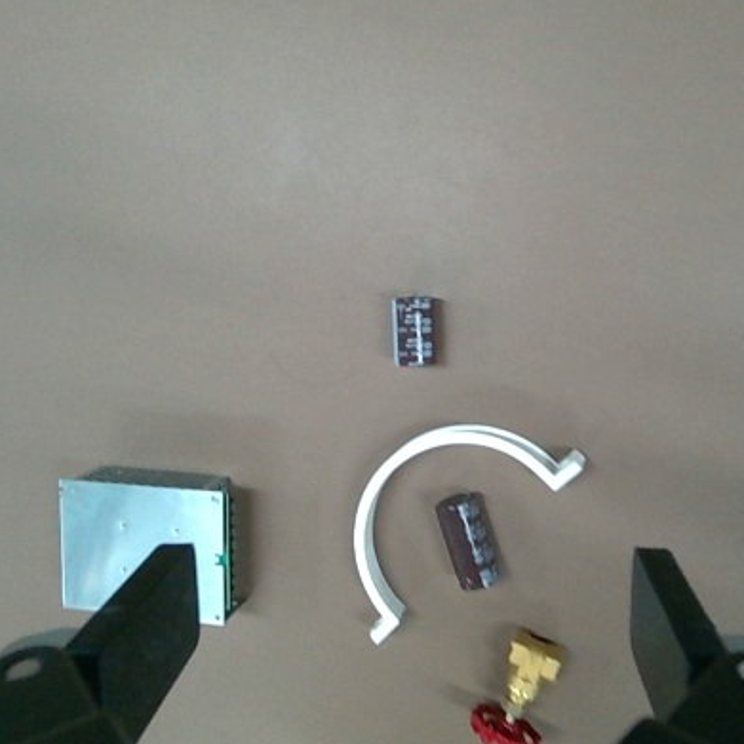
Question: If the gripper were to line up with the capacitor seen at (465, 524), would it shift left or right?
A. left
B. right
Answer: B.

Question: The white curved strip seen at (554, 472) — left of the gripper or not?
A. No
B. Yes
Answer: A.

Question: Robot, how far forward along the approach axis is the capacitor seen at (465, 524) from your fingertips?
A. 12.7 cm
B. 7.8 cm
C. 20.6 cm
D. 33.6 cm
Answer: D.

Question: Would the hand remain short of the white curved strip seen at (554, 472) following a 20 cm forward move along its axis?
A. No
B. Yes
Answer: B.

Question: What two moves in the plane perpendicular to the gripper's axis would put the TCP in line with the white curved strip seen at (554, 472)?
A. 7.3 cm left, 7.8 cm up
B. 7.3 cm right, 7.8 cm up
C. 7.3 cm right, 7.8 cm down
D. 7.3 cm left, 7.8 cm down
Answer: C.

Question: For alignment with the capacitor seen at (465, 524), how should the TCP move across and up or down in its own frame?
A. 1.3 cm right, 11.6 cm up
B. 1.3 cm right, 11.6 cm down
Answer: B.

